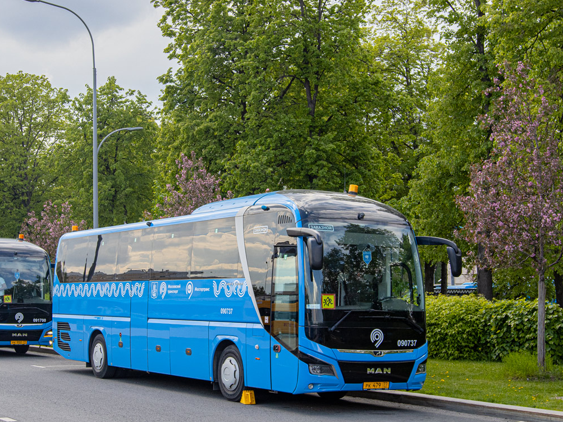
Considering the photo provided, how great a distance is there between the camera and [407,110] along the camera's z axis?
36935 millimetres

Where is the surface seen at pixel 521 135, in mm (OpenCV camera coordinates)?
(4780, -1505, 16148)

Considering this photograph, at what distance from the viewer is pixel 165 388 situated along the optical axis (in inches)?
632

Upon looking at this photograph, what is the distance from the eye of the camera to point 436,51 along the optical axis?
37.9 metres

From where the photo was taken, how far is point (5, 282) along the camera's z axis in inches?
934

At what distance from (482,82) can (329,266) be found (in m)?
15.2

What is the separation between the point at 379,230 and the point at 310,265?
1671 mm

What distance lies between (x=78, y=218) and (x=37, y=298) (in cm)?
2061

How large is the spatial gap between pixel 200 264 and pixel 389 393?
405 centimetres

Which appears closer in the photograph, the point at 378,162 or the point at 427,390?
the point at 427,390

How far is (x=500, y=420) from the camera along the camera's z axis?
11795mm

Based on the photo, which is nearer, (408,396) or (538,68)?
(408,396)

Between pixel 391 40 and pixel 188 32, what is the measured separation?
10181mm

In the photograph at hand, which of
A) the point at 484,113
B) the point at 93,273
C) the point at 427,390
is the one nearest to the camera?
the point at 427,390

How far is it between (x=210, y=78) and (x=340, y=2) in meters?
6.06

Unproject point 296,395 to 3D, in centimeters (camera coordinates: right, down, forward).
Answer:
(28, 340, 1472)

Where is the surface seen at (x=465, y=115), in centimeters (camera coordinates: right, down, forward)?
(598, -311, 2626)

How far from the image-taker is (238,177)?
96.5 ft

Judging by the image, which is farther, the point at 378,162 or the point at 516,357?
the point at 378,162

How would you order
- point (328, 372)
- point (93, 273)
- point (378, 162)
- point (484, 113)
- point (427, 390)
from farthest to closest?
1. point (378, 162)
2. point (484, 113)
3. point (93, 273)
4. point (427, 390)
5. point (328, 372)

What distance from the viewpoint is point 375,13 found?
40580mm

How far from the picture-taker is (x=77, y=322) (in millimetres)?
19025

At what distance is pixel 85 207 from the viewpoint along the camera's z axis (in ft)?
141
